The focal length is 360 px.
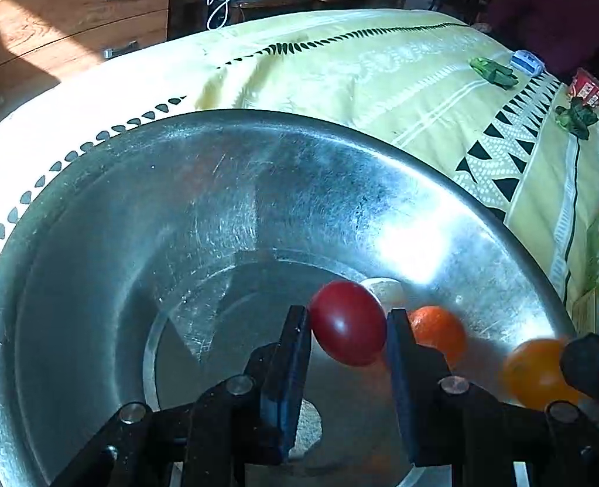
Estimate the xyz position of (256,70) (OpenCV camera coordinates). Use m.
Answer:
(-0.057, -0.208, 0.401)

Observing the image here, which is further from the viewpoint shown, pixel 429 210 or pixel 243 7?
pixel 243 7

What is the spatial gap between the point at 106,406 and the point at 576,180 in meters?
0.637

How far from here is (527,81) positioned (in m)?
0.735

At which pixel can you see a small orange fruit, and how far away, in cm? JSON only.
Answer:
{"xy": [438, 332], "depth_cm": 19.3}

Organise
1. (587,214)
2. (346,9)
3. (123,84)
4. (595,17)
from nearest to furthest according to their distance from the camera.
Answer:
(123,84) → (587,214) → (595,17) → (346,9)

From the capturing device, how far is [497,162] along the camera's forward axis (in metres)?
0.408

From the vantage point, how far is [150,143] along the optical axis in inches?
6.85

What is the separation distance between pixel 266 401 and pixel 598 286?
37.3cm

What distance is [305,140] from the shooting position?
22.5 cm

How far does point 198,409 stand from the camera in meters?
0.072

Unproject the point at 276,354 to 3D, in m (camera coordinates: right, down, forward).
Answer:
(-0.007, 0.029, 0.093)

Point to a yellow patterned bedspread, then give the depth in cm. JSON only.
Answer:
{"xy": [412, 83], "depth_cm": 49.6}

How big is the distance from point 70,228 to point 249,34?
0.459m

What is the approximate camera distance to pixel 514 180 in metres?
0.385

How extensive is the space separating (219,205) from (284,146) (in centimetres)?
5.5

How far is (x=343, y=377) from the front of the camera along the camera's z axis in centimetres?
20.2

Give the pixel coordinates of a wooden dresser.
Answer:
[37, 7]

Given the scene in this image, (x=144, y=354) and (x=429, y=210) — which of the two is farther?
(x=429, y=210)

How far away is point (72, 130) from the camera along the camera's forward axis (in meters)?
0.285

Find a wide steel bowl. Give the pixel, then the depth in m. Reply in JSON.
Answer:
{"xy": [131, 212], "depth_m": 0.172}

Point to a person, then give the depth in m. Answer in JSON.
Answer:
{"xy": [558, 7], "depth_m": 0.974}

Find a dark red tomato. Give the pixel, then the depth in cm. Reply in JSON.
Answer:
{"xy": [349, 330], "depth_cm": 11.1}
